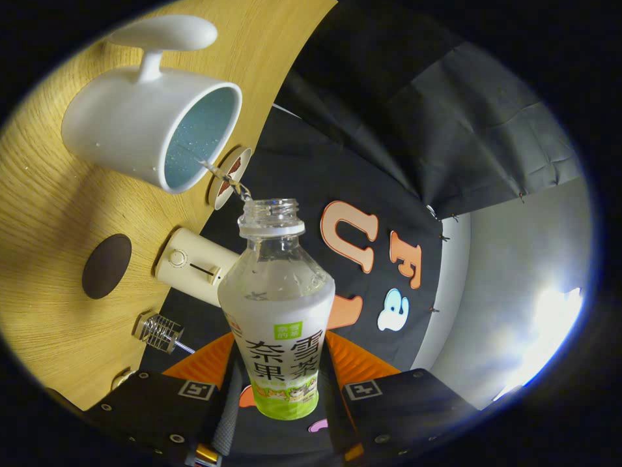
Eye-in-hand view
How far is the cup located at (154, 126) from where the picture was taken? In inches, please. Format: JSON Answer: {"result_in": 1.8}
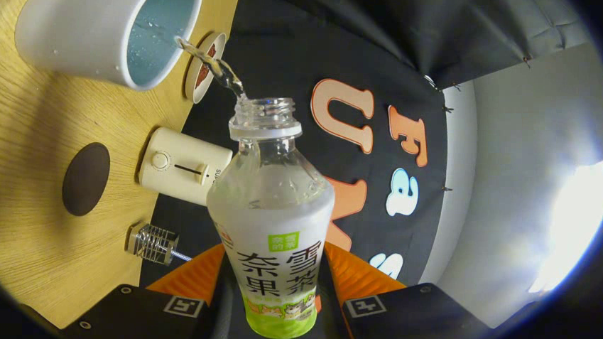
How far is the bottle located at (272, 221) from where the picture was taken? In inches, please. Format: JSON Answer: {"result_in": 3.3}
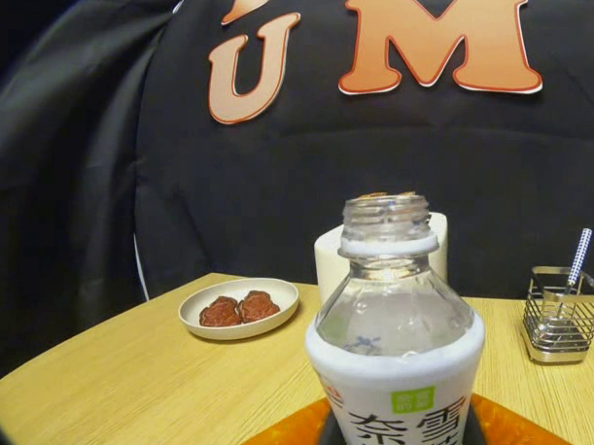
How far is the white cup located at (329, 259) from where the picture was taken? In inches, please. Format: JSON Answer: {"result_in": 10.9}
